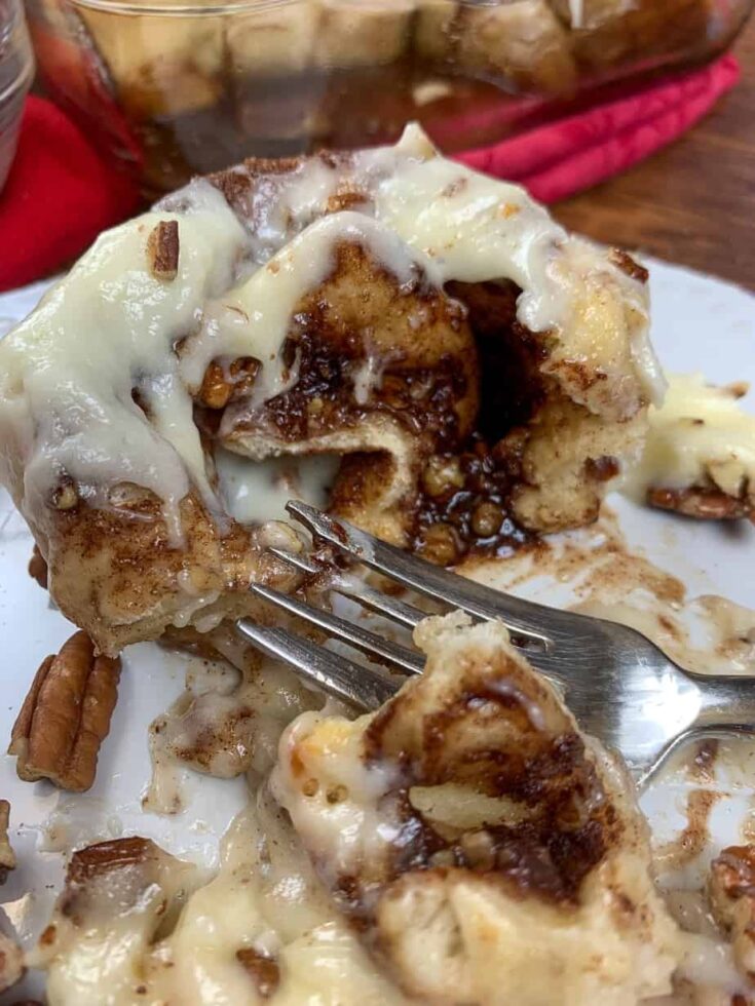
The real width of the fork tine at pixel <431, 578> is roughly 0.4 cm.
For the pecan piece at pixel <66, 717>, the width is 1.3 cm.
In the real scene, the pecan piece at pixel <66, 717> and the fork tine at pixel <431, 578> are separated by 5.8 cm, point to point.
